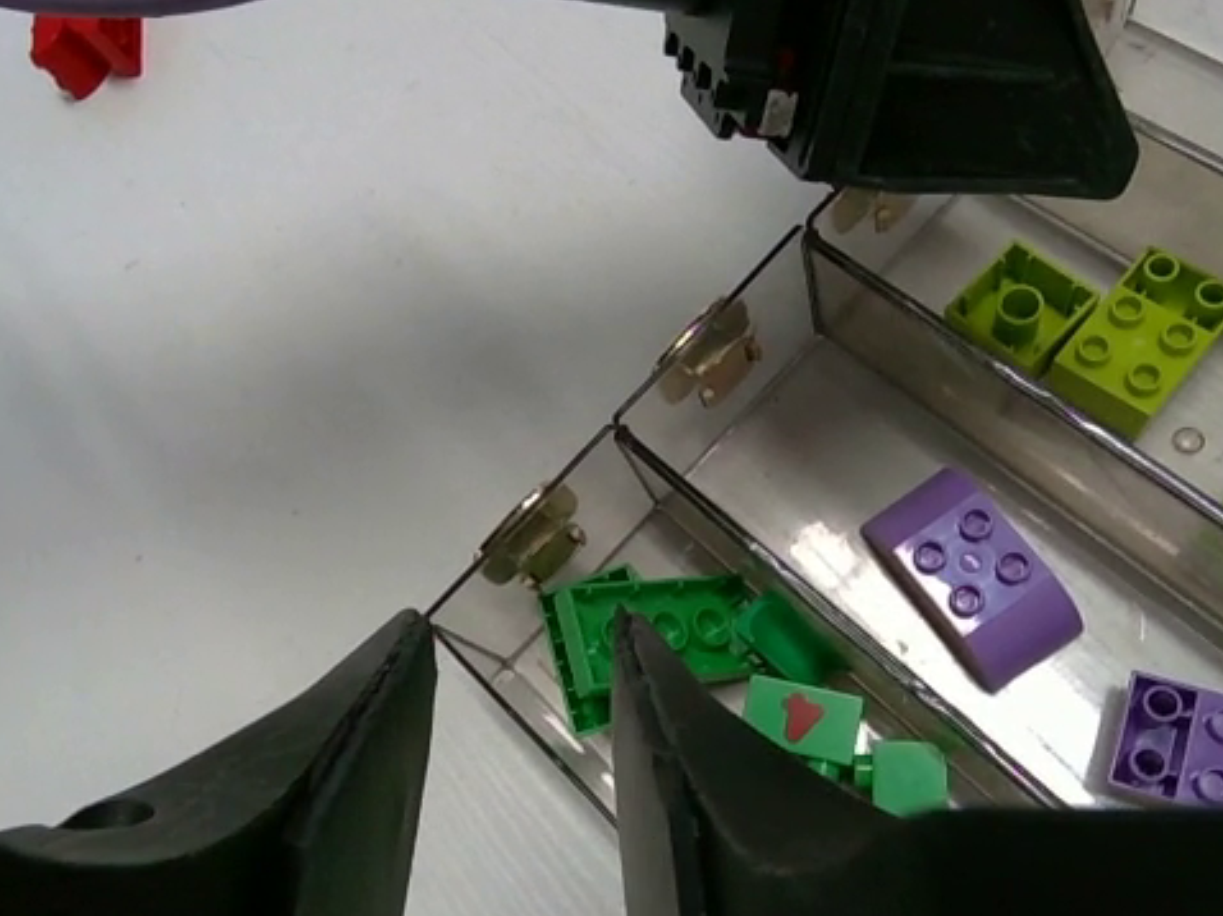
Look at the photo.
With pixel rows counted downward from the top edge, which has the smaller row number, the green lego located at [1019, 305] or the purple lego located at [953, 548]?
The green lego.
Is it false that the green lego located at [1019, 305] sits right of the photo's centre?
No.
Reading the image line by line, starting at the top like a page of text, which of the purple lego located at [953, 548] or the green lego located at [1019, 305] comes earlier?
The green lego.
